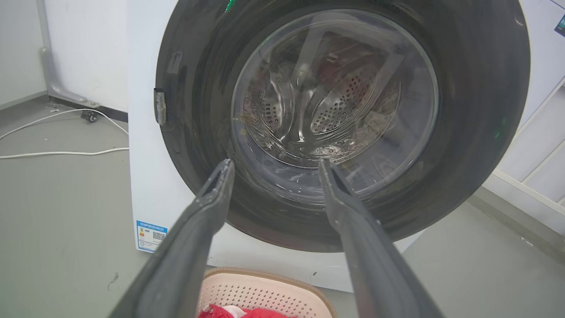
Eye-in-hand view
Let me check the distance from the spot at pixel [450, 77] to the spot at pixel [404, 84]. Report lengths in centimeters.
roughly 5.7 cm
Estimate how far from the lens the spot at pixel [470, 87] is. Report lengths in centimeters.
roughly 26.9 cm
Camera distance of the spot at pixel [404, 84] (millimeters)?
roughly 314 mm
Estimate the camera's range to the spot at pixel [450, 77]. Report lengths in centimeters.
roughly 27.0 cm
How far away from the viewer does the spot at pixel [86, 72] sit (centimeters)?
roughly 81.5 cm
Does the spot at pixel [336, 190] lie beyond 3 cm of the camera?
yes
